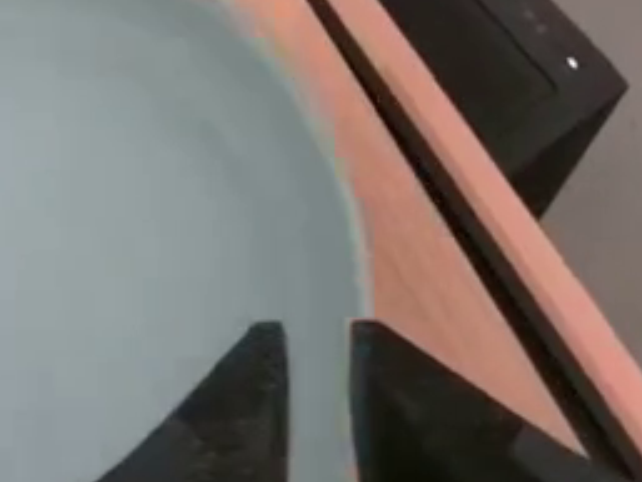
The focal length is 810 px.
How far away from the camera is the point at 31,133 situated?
19.0 cm

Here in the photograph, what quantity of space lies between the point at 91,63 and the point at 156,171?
0.104 ft

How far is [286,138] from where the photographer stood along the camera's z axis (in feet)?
0.600

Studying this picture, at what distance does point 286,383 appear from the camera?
92 millimetres

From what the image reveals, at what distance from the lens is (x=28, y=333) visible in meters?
0.182

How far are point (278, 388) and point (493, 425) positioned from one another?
22 millimetres

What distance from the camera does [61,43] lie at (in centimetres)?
19.2

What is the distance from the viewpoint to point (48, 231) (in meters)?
0.186

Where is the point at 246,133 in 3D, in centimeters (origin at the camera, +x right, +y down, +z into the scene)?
(-1.8, -2.5, 18.5)

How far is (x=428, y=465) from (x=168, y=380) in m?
0.114

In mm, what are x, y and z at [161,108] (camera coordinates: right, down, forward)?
(-38, -32, 190)

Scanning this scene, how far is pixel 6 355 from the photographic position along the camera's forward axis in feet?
0.593

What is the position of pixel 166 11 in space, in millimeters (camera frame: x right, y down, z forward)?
(-37, -55, 189)

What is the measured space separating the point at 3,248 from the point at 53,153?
1.00 inches

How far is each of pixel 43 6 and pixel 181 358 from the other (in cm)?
9.2

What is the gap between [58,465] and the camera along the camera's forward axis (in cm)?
17.7

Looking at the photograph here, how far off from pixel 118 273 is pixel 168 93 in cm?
4.4

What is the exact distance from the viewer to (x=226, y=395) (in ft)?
0.268
